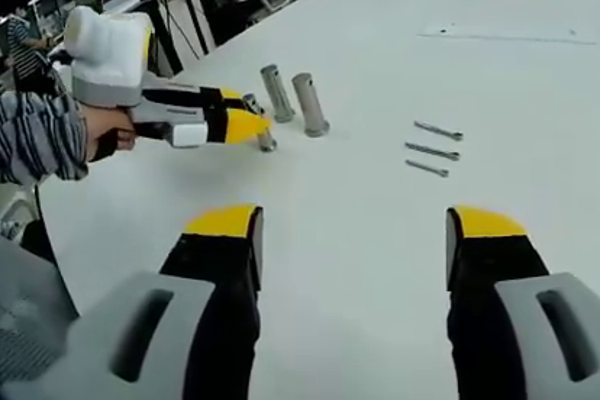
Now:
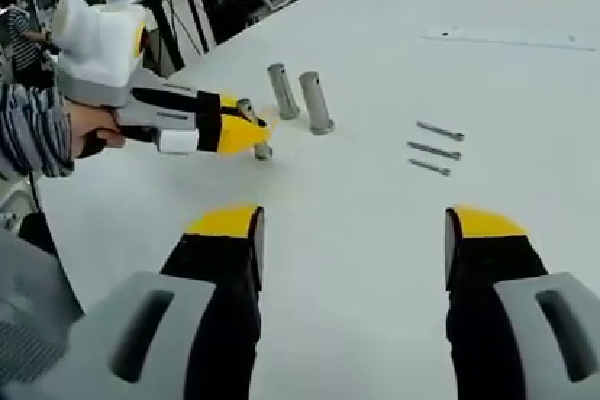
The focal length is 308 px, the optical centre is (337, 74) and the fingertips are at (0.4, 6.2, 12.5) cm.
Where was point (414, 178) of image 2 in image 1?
[412, 179]
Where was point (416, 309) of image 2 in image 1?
[417, 311]
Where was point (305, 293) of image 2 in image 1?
[304, 295]
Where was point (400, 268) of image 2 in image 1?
[397, 273]
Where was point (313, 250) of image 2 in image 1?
[308, 254]
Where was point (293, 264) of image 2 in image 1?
[288, 269]
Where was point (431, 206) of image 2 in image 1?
[429, 207]
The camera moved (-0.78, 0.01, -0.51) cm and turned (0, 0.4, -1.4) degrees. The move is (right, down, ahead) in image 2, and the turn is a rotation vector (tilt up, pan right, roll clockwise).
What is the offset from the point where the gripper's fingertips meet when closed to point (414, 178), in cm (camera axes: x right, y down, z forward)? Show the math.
Match in image 1: (412, 179)
Lens distortion: small
Without the rotation = (412, 179) rotated by (0, -0.4, 1.4) degrees = (407, 181)
Shift in x = 407 − 414 = -7 px, too small to triangulate
Depth by eye ≈ 23.9 cm
Right of the camera ≈ 6.4 cm
Down from the camera ≈ 8.6 cm
Offset = (right, down, depth) − fingertips = (6.4, 8.6, 23.9) − (0.4, 6.2, 12.5) = (6.0, 2.4, 11.4) cm
Between the fingers? no
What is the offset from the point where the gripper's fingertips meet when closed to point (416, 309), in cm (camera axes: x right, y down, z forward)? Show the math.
Match in image 1: (417, 311)
Lens distortion: too large to triangulate
Depth by eye ≈ 14.0 cm
Right of the camera ≈ 4.7 cm
Down from the camera ≈ 14.1 cm
Offset = (right, down, depth) − fingertips = (4.7, 14.1, 14.0) − (0.4, 6.2, 12.5) = (4.3, 7.9, 1.5) cm
Between the fingers? no
